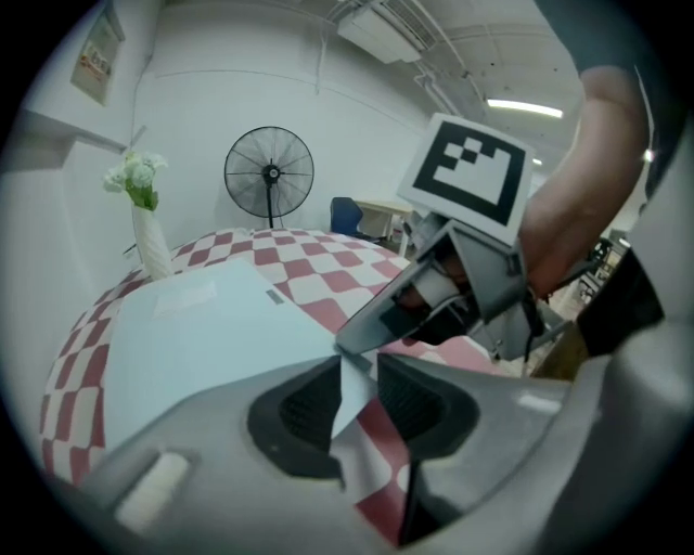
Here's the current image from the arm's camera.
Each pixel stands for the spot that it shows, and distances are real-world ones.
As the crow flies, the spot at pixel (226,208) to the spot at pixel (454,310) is 180.7 centimetres.
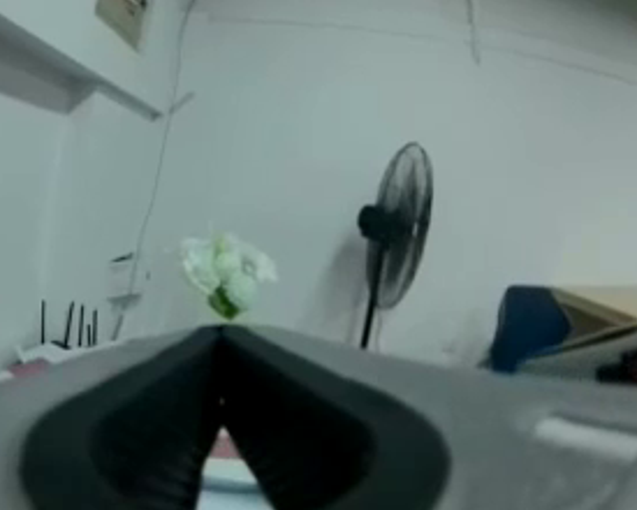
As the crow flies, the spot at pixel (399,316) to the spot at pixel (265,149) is 117.3 centimetres.
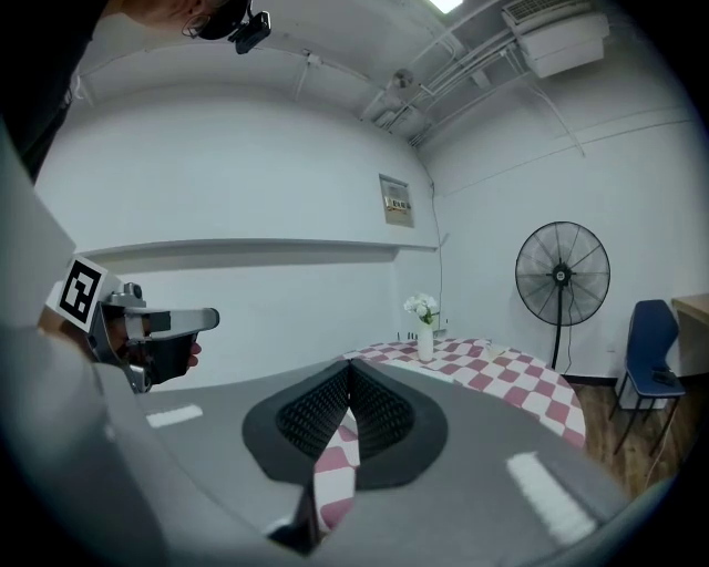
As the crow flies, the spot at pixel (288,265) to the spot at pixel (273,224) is 32.3 centimetres.
